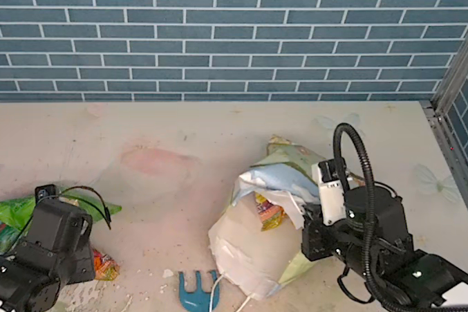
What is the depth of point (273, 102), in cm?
128.0
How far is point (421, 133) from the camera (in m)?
1.22
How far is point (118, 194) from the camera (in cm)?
109.4
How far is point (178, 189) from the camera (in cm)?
108.9
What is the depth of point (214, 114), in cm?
123.8
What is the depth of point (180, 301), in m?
0.91
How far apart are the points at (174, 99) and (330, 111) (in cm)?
38.1
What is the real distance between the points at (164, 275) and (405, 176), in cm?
57.4
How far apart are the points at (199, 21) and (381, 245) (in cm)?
66.4
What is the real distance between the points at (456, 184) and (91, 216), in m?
0.85
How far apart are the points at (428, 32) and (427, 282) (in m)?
0.74
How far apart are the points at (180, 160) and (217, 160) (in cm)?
8.5
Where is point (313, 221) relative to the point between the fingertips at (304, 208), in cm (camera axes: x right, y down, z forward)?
-1.3, 0.5, -10.9
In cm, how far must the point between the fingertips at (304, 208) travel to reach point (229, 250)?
19.0
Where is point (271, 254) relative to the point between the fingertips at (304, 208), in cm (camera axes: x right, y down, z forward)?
-2.7, 10.8, 15.5
